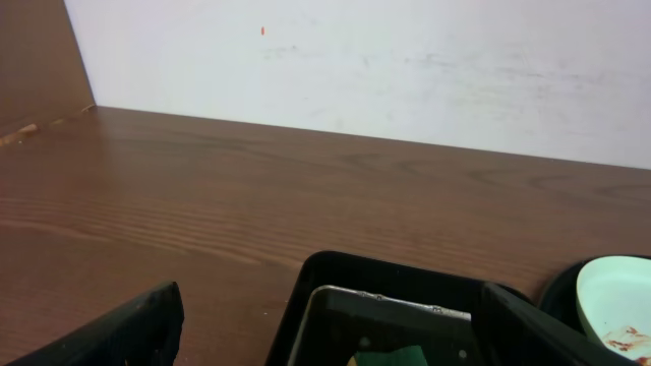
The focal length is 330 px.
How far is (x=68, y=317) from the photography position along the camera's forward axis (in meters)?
0.267

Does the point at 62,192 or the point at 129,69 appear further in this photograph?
the point at 129,69

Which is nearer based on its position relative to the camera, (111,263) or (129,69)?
(111,263)

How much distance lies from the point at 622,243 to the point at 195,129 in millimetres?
648

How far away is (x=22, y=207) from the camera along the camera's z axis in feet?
1.246

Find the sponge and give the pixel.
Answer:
(392, 357)

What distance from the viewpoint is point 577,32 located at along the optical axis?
46.8 cm

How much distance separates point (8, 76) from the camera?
19.58 inches

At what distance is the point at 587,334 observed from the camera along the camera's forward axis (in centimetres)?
26.7

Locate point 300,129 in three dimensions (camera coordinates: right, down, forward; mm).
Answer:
(-50, -100, 611)

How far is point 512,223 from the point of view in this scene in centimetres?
41.4

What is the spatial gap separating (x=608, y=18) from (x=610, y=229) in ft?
0.959

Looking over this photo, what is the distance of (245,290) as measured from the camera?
30.1 cm

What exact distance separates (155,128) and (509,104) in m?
0.605

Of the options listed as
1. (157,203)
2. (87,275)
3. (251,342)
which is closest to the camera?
(251,342)

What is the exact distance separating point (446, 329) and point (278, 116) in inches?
17.73

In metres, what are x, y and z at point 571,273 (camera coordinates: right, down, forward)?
(0.244, 0.090, 0.328)

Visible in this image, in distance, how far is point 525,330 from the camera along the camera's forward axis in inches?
2.81
